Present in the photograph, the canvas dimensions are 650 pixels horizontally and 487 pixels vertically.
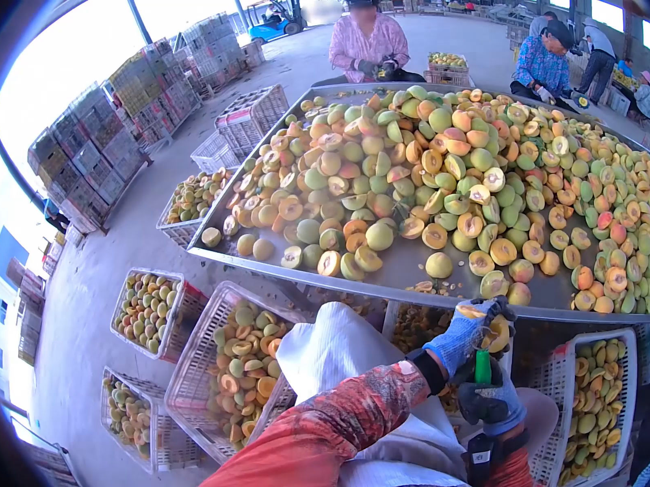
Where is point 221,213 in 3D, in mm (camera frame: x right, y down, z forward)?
(-360, -104, 809)

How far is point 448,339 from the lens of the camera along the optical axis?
27.1 centimetres

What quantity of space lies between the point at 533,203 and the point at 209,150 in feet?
6.52

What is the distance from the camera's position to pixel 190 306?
892 mm

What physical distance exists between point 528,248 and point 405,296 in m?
0.33

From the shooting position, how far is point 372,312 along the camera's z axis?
3.048 ft

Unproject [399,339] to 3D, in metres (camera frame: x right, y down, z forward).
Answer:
(0.225, 0.298, 0.704)

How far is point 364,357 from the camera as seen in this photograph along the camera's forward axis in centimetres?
45.5

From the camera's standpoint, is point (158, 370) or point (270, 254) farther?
point (158, 370)

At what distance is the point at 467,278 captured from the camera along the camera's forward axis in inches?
19.28

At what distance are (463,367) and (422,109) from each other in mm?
606

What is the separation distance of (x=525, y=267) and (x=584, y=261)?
0.917 feet

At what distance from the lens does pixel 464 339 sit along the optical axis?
259 millimetres

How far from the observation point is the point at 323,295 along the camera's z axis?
1005 mm

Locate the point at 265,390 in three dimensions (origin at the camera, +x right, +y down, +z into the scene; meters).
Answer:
(-0.185, 0.427, 0.627)

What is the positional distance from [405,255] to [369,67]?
1166 millimetres

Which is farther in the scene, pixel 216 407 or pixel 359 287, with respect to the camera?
pixel 216 407

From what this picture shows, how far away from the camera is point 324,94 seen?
1.19 metres

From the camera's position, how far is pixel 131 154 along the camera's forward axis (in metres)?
2.48

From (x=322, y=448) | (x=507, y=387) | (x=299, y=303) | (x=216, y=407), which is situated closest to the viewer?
(x=322, y=448)

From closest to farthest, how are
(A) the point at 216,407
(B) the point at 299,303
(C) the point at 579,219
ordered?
(C) the point at 579,219, (A) the point at 216,407, (B) the point at 299,303

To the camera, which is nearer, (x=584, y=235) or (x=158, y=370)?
(x=584, y=235)

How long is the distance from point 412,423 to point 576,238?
606mm
